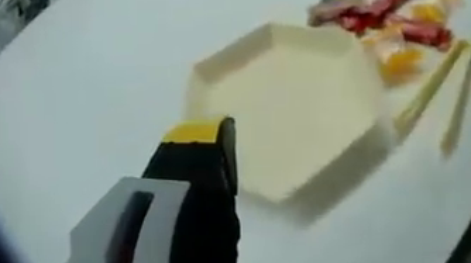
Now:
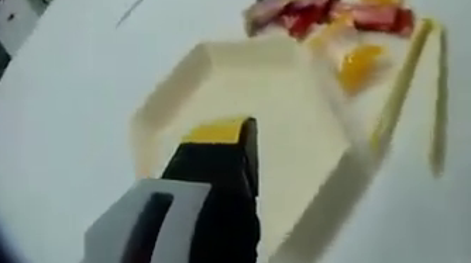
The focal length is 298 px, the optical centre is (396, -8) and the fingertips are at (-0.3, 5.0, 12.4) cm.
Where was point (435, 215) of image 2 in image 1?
[436, 191]
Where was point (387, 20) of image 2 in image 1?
[429, 35]
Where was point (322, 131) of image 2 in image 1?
[358, 109]
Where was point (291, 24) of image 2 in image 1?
[349, 24]
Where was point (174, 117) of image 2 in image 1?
[228, 77]
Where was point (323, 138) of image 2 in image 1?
[358, 114]
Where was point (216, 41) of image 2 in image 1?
[282, 24]
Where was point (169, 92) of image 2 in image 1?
[230, 55]
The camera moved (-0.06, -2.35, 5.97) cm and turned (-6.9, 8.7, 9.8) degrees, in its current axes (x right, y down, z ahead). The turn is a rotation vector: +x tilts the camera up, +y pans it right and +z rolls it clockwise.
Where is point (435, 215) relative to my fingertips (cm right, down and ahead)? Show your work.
Same point in image 1: (436, 191)
Lens distortion: too large to triangulate
Depth ≈ 16.1 cm
Right of the camera ≈ 2.7 cm
Down from the camera ≈ 15.4 cm
Offset = (right, down, depth) − fingertips = (2.7, 15.4, 16.1) − (-0.3, 5.0, 12.4) = (3.0, 10.4, 3.7) cm
Would closing now pinch that exact spot? no
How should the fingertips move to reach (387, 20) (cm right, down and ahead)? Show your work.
Same point in image 1: (429, 35)
Lens distortion: small
Corrected for the turn = (429, 35) rotated by (6.9, -8.7, -9.8) degrees = (387, -4)
Disparity in y = -4 − 20 = -24 px
Pixels from centre = -4 − (-8) = 4 px
Depth = (focal length × move down − pixels from centre × move ahead) / disparity = (298 × (-2.35) − 4 × 5.97) / (-24) = (-700.3 − 23.88) / (-24) = -724.18 / (-24) = 30.2 cm
Right of the camera = (x − centre x) × depth / focal length = (387 − 396) × 30.2 / 298 = -0.9 cm
Down from the camera = (y − centre y) × depth / focal length = (20 − (-8)) × 30.2 / 298 = 2.8 cm
Offset = (right, down, depth) − fingertips = (-0.9, 2.8, 30.2) − (-0.3, 5.0, 12.4) = (-0.6, -2.2, 17.8) cm
Would closing now pinch that exact spot? no
